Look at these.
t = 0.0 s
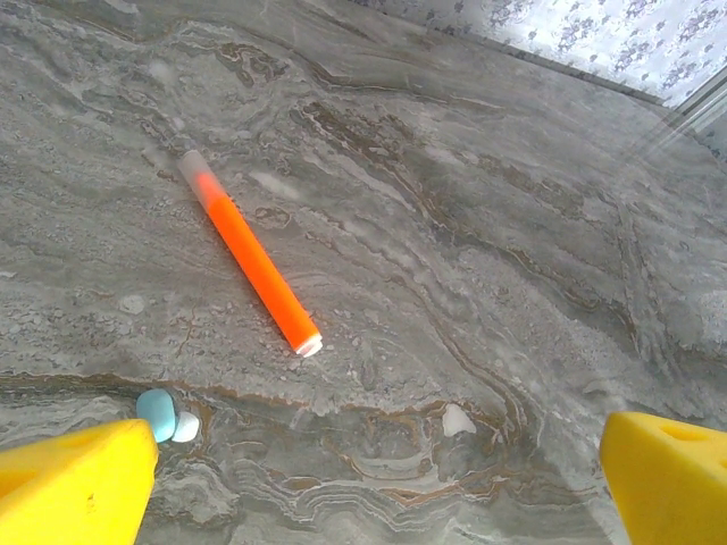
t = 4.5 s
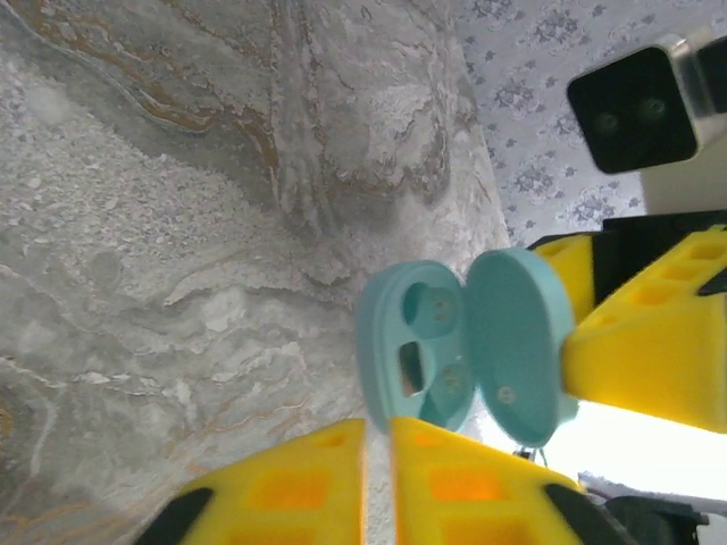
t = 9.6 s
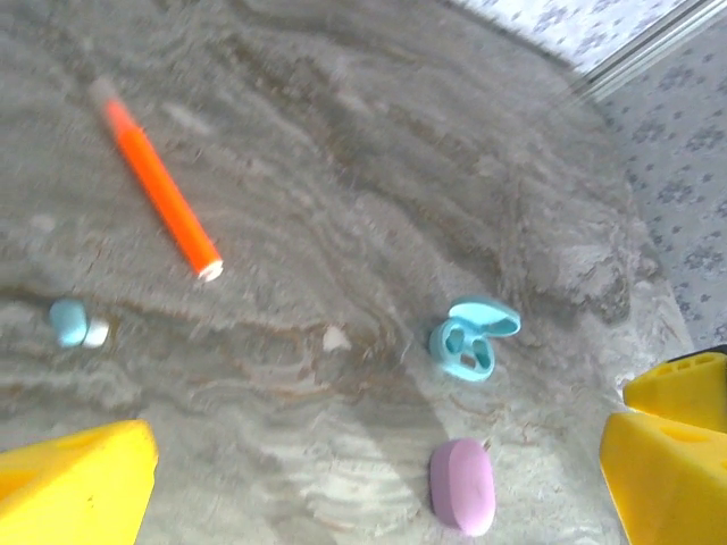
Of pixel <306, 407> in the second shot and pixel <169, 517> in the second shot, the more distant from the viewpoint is pixel <306, 407> in the second shot.
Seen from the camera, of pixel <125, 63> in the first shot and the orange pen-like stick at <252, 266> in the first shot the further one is pixel <125, 63> in the first shot.
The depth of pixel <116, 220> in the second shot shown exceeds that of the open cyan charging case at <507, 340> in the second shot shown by 1.0 inches.
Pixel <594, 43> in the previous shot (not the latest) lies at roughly 20.6 inches from the camera.
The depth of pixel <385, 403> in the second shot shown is 4.8 inches.
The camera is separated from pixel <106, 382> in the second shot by 5.6 inches.
